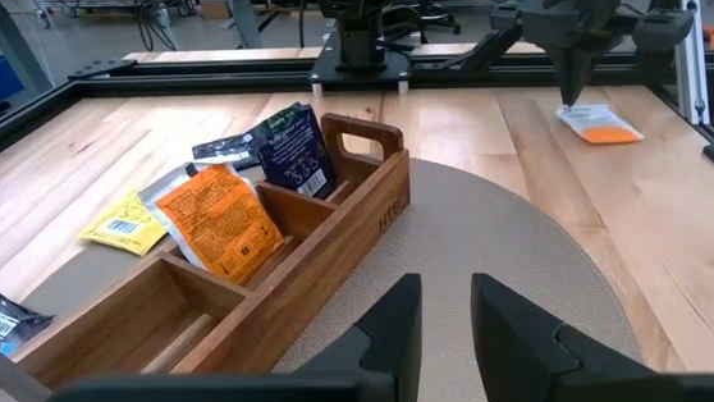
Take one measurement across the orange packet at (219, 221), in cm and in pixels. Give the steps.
Actual span ≈ 6.8 cm
Endpoints: (190, 178), (254, 272)
Apparent span = √((254 - 190)² + (272 - 178)²) = 114 px
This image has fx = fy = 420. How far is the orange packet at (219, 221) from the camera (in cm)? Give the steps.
Depth = focal length × actual span / apparent span = 420 × 6.8 / 114 = 25.1 cm
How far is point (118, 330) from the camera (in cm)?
21.1
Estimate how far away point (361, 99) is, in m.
0.504
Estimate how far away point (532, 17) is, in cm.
37.3
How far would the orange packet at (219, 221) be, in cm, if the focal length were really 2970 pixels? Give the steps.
Depth = focal length × actual span / apparent span = 2970 × 6.8 / 114 = 177.2 cm
